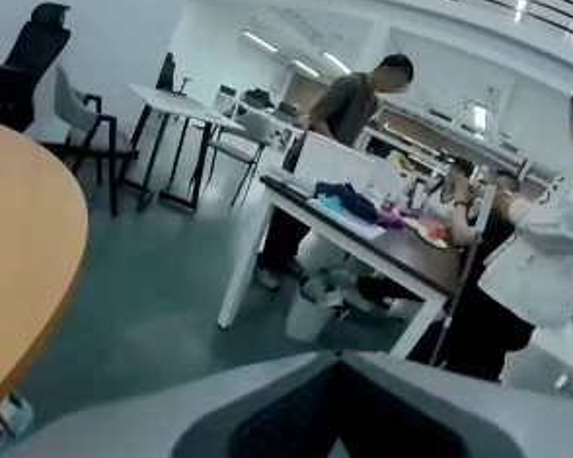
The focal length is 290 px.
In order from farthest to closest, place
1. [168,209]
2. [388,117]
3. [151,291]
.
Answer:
[388,117] > [168,209] > [151,291]

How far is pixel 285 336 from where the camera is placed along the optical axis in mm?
1437

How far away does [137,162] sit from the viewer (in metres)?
2.55

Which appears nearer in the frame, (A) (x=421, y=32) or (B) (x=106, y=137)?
(B) (x=106, y=137)

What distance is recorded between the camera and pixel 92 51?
1.76 metres

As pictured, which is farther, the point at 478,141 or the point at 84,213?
the point at 478,141

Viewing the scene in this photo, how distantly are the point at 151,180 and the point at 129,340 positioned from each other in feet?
5.16

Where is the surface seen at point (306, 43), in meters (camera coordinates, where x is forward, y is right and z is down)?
(4.094, 0.235, -2.888)

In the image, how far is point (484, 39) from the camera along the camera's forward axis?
2197 mm

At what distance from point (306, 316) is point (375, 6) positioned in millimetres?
3392

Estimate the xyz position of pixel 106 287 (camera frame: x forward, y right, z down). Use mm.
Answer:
(1252, -808, 264)

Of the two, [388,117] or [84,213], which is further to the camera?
[388,117]

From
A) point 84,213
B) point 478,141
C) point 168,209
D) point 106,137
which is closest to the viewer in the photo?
point 84,213

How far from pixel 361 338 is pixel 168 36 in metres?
2.66

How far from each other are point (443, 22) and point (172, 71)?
379.8 centimetres

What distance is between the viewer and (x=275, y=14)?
164.68 inches

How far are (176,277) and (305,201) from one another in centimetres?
88.6

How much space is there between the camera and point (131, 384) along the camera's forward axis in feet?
3.03

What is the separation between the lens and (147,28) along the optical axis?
6.361 ft

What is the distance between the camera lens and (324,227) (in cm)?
97.1

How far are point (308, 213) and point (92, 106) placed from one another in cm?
166.3

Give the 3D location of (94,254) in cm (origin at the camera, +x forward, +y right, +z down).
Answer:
(138.7, -95.7, 13.3)

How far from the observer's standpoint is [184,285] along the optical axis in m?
1.49
